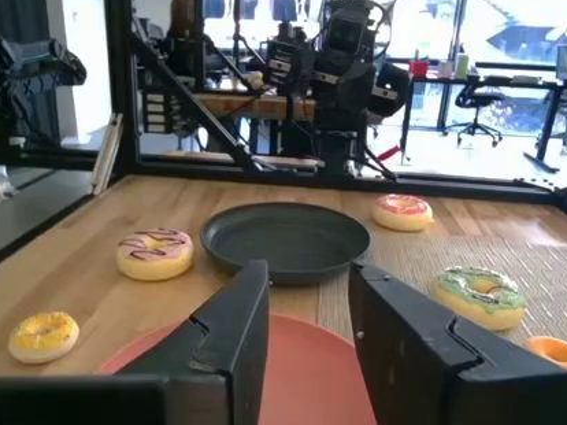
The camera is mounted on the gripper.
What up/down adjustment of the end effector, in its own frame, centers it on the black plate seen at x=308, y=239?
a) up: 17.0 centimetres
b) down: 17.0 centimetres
b)
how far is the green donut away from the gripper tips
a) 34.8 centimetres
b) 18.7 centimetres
a)
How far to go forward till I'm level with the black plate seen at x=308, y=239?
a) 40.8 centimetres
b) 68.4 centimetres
a)
